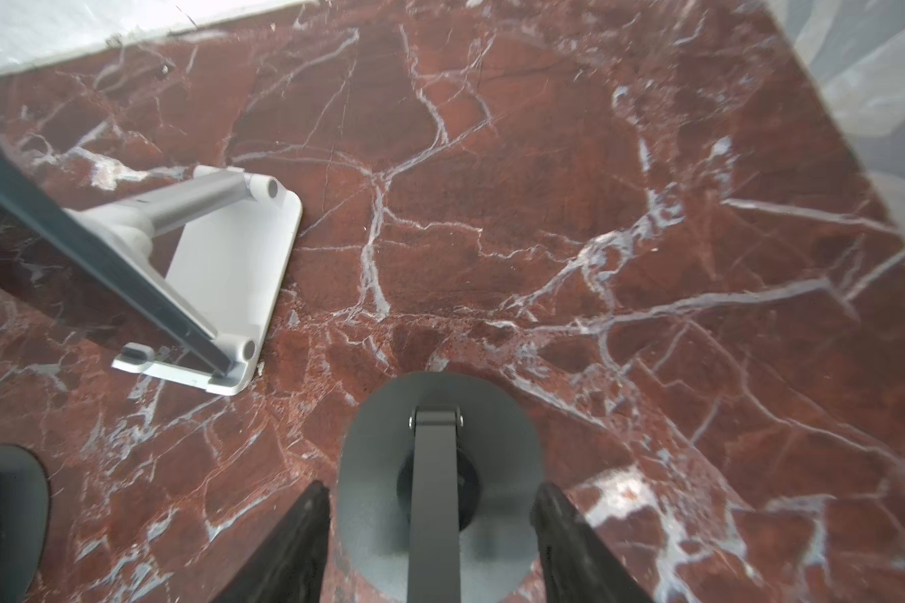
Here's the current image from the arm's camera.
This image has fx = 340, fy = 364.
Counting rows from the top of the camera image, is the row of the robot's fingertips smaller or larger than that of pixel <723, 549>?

smaller

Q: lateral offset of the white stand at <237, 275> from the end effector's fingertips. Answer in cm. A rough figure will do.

left 10 centimetres

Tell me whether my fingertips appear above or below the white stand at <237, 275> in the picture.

below

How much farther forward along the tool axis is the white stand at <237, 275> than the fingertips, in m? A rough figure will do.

~0.11 metres

